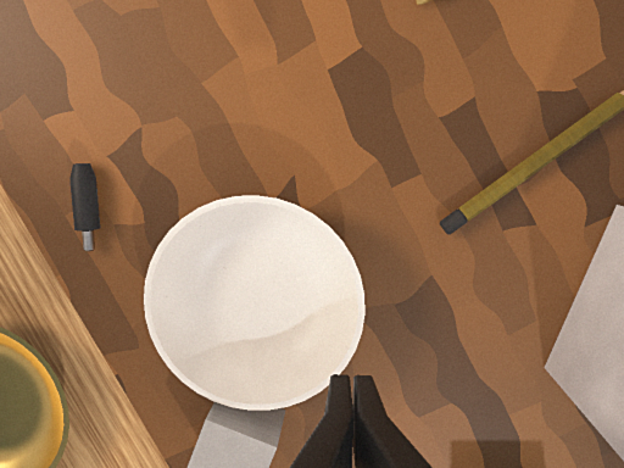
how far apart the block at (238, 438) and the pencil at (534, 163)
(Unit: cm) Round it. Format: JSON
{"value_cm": 18}
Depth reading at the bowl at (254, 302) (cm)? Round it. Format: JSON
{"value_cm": 27}
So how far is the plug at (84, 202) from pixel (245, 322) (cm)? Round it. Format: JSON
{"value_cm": 10}
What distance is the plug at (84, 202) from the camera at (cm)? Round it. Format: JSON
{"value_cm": 26}
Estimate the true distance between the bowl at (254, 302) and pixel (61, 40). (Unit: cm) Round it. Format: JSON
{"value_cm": 16}
